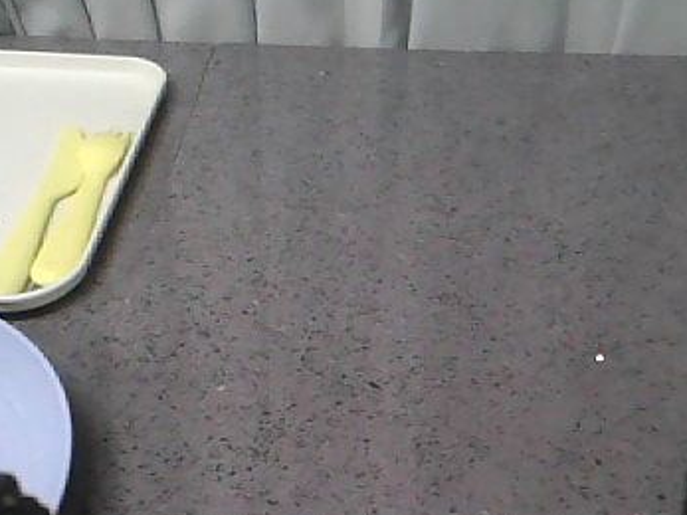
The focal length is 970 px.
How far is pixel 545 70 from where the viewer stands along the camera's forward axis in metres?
0.698

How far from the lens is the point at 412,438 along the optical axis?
40.9 centimetres

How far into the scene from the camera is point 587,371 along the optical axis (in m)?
0.445

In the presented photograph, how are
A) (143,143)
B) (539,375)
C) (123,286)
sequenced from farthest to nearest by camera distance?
1. (143,143)
2. (123,286)
3. (539,375)

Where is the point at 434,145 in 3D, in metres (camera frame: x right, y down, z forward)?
(0.057, -0.070, 0.609)

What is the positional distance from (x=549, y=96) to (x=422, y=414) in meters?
0.320

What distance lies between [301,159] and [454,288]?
0.149m

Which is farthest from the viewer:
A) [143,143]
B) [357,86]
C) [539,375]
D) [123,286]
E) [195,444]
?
[357,86]

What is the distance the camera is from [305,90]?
2.180ft

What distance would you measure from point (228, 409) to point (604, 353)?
17.6cm

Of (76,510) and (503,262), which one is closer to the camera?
(76,510)

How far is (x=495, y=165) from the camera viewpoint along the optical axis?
59.1cm

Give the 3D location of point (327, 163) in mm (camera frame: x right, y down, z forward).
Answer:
(-10, -57, 589)

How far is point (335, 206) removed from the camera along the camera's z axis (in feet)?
1.807

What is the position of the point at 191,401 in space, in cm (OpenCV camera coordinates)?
(-6.7, 6.3, 42.4)

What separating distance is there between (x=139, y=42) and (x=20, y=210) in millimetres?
230

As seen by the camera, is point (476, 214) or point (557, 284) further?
point (476, 214)

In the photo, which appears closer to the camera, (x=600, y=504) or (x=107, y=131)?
(x=600, y=504)

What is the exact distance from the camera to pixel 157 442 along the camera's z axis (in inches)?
15.90

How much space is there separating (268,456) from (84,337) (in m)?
0.116

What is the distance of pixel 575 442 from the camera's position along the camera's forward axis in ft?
1.345

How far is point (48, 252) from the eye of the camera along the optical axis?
0.495m

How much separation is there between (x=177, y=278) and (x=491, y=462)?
18.8 centimetres
